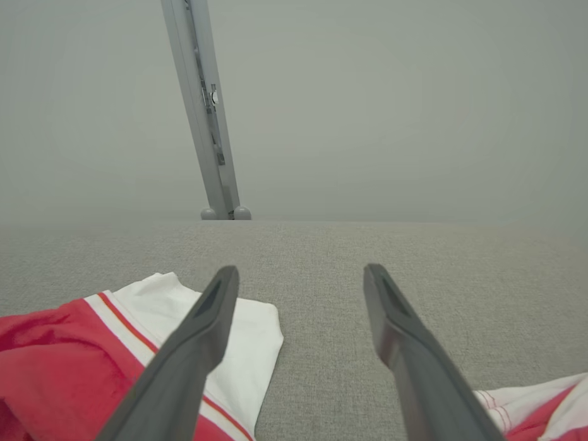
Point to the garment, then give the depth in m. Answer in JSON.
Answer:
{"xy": [19, 374], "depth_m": 0.138}

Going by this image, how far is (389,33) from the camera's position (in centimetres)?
53.8

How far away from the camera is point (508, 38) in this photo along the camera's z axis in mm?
520

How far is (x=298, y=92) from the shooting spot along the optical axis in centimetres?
60.5

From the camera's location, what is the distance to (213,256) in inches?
13.92

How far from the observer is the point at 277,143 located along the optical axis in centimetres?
66.0

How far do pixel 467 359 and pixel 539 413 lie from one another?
0.06 metres

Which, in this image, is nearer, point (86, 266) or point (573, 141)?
point (86, 266)

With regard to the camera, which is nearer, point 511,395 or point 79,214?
point 511,395

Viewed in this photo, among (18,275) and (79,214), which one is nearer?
(18,275)

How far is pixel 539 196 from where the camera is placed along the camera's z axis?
2.115 ft

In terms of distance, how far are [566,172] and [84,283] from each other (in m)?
0.83

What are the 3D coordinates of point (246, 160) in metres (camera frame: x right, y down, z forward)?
(-0.105, -0.128, 0.690)

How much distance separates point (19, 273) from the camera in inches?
13.42

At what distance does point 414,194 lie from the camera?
679 mm

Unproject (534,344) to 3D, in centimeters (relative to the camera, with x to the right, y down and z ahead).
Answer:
(19.2, 9.8, 23.4)

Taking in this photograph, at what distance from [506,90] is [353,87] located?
0.27 meters

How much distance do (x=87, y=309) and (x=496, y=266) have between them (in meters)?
0.37
